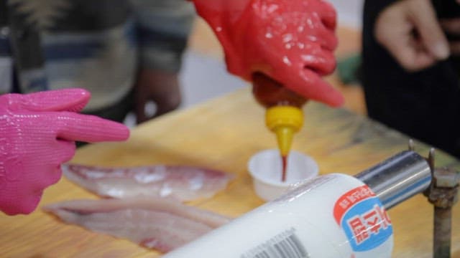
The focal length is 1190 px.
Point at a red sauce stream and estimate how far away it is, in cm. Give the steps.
Position in the image: (284, 168)
Edges: (283, 181), (284, 155)
Apparent span = sqrt((284 - 283)**2 + (181 - 155)**2) = 26 px
Physical span ~ 2.7 cm
Distance = focal length * physical span / apparent span = 1190 * 2.7 / 26 = 123.6 cm
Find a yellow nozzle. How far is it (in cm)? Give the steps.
Position in the image: (284, 125)
Edges: (283, 106), (285, 155)
Apparent span = sqrt((285 - 283)**2 + (155 - 106)**2) = 49 px
Physical span ~ 5.0 cm
Distance = focal length * physical span / apparent span = 1190 * 5.0 / 49 = 121.4 cm
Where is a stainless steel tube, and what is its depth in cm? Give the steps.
Position in the image: (398, 178)
Edges: (369, 186), (429, 168)
Apparent span = sqrt((429 - 369)**2 + (186 - 168)**2) = 63 px
Physical span ~ 5.4 cm
Distance = focal length * physical span / apparent span = 1190 * 5.4 / 63 = 102.0 cm
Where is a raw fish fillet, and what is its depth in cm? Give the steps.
Position in the image: (141, 220)
Edges: (44, 208), (227, 221)
Apparent span = sqrt((227 - 44)**2 + (221 - 208)**2) = 183 px
Physical span ~ 18.4 cm
Distance = focal length * physical span / apparent span = 1190 * 18.4 / 183 = 119.7 cm
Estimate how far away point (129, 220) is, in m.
1.203
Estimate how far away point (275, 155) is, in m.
1.278
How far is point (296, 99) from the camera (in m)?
1.212
